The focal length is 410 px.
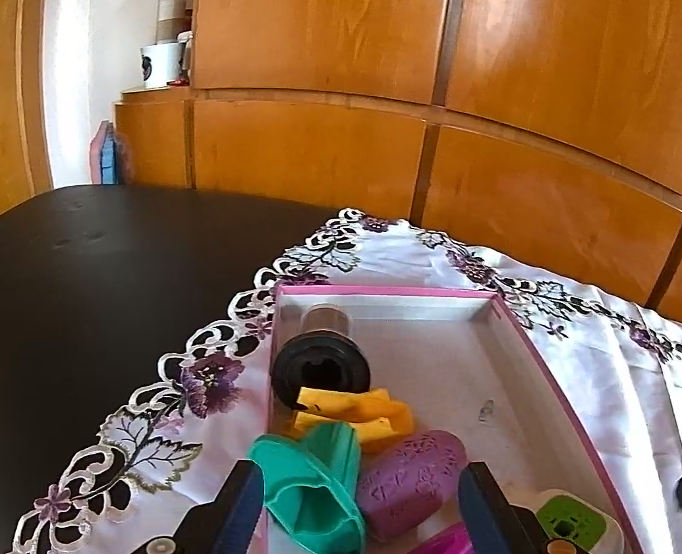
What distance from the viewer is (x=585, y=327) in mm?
370

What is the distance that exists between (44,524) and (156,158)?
653 mm

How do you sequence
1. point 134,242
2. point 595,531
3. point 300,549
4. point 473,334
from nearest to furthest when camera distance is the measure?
point 595,531, point 300,549, point 473,334, point 134,242

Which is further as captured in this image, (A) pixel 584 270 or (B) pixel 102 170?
(B) pixel 102 170

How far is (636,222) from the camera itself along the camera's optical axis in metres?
0.45

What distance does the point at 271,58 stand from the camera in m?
0.53

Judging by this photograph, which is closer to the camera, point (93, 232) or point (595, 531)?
point (595, 531)

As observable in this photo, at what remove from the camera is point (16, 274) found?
39.7 centimetres

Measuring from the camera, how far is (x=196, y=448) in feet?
0.71

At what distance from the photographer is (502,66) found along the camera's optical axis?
0.44 metres

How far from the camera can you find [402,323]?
1.102 ft

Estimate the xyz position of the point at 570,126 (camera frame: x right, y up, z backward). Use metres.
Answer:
(0.285, 0.208, -0.436)

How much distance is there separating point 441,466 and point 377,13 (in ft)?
1.73

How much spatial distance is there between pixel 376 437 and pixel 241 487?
0.420 ft

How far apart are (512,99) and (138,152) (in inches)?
25.54

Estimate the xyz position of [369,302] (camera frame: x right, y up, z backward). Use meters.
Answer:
(0.024, -0.021, -0.332)

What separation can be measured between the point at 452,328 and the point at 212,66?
1.746 feet

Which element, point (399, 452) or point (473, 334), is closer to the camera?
point (399, 452)

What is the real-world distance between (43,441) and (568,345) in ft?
1.45

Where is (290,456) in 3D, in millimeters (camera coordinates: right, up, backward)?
(-21, -70, -148)

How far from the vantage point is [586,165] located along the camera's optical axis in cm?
45.0

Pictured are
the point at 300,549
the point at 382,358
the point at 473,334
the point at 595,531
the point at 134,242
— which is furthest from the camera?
the point at 134,242

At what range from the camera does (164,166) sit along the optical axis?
675mm
